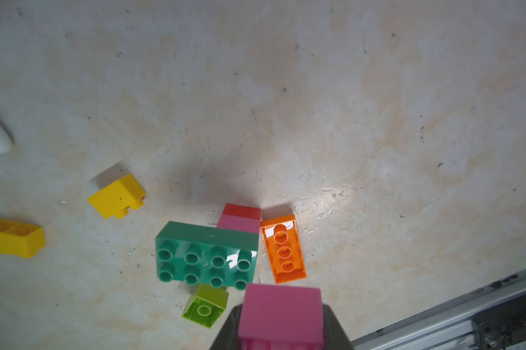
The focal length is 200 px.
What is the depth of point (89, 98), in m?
0.146
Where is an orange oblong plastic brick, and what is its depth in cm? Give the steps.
Position in the image: (279, 232)
Endpoints: (267, 253), (300, 245)
Size in pixels = √((300 − 267)² + (253 − 245)²) = 34 px
True size ≈ 3.2 cm
Depth = focal length × true size ÷ size in pixels = 200 × 3.2 ÷ 34 = 18.8 cm
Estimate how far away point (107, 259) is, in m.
0.198
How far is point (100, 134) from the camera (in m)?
0.155
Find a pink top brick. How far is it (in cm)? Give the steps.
Position in the image: (281, 316)
Endpoints: (239, 324), (323, 324)
Size in pixels = 323 − 239 = 84 px
True size ≈ 3.0 cm
Depth = focal length × true size ÷ size in pixels = 200 × 3.0 ÷ 84 = 7.1 cm
